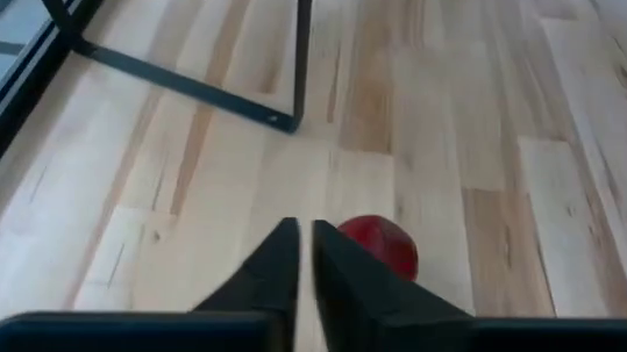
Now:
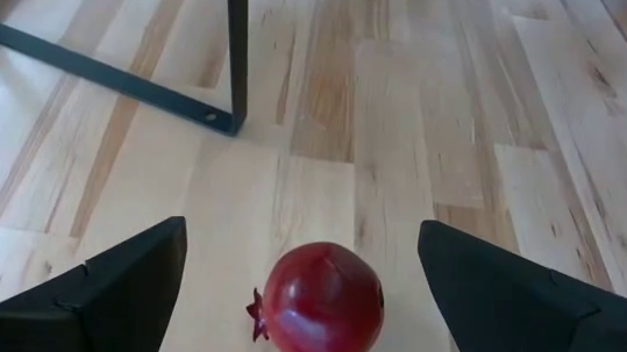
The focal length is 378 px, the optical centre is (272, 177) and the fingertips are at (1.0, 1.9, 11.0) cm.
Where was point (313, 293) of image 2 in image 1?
[364, 250]
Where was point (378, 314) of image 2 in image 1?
[414, 266]
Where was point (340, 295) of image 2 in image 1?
[384, 251]
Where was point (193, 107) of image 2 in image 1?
[258, 110]
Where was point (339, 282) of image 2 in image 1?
[383, 242]
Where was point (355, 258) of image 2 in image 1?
[396, 227]
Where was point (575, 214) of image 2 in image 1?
[590, 197]
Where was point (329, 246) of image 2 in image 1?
[376, 218]
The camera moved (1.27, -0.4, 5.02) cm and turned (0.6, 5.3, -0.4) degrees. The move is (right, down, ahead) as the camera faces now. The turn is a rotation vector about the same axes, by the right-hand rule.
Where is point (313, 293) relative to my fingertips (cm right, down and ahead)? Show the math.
Match in image 1: (364, 250)
Lens distortion: small
With the camera's turn undone = (364, 250) rotated by (-0.6, -5.3, 0.4) degrees = (327, 253)
Parallax in y = 253 - 293 = -40 px
Pixels from centre = 253 - 177 = 76 px
Depth = (focal length * move down - pixels from centre * move ahead) / parallax = (378 * (-0.4) - 76 * 5.02) / (-40) = (-151.2 - 381.52) / (-40) = -532.72 / (-40) = 13.3 cm
Right of the camera = (x - centre x) * depth / focal length = (313 - 272) * 13.3 / 378 = 1.4 cm
Down from the camera = (y - centre y) * depth / focal length = (293 - 177) * 13.3 / 378 = 4.1 cm
Offset = (right, down, depth) - fingertips = (1.4, 4.1, 13.3) - (1.0, 1.9, 11.0) = (0.4, 2.2, 2.3) cm
Between the fingers? no
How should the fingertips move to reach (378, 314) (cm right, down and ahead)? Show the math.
Match in image 1: (414, 266)
Lens distortion: small
With the camera's turn undone = (414, 266) rotated by (-0.6, -5.3, 0.4) degrees = (375, 268)
Parallax in y = 268 - 314 = -46 px
Pixels from centre = 268 - 177 = 91 px
Depth = (focal length * move down - pixels from centre * move ahead) / parallax = (378 * (-0.4) - 91 * 5.02) / (-46) = (-151.2 - 456.82) / (-46) = -608.02 / (-46) = 13.2 cm
Right of the camera = (x - centre x) * depth / focal length = (378 - 272) * 13.2 / 378 = 3.7 cm
Down from the camera = (y - centre y) * depth / focal length = (314 - 177) * 13.2 / 378 = 4.8 cm
Offset = (right, down, depth) - fingertips = (3.7, 4.8, 13.2) - (1.0, 1.9, 11.0) = (2.7, 2.9, 2.2) cm
Between the fingers? no
